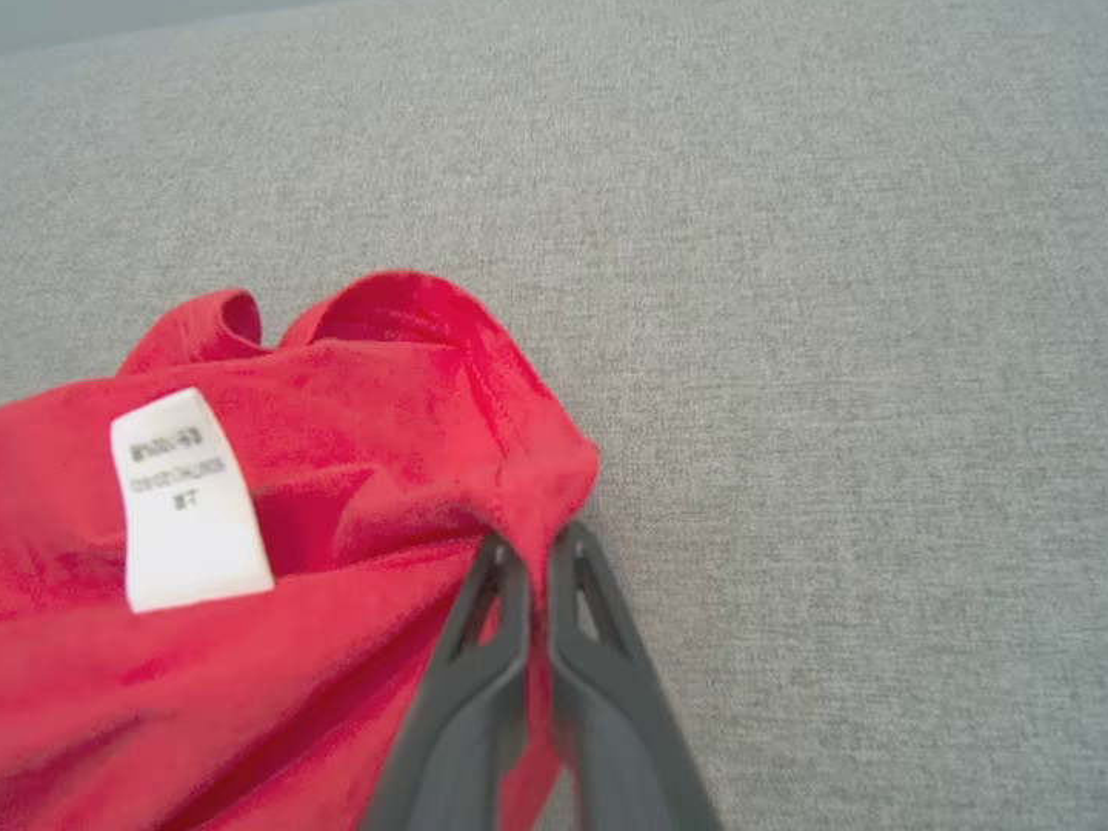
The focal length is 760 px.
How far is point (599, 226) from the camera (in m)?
0.225
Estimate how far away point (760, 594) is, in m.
0.168
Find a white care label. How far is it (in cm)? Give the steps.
Position in the image: (186, 503)
Endpoints: (125, 508), (246, 486)
Size in pixels = sqrt((246 - 125)^2 + (508 - 486)^2) = 123 px
Actual size ≈ 2.4 cm
Distance = focal length * actual size / size in pixels = 760 * 2.4 / 123 = 14.8 cm
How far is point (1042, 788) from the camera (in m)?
0.145
